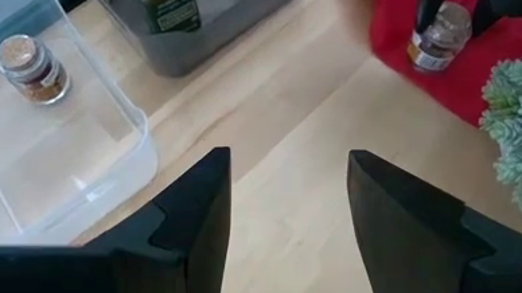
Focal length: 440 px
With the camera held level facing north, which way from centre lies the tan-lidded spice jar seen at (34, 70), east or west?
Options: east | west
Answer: west
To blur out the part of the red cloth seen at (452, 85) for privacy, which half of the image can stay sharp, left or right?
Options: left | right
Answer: left
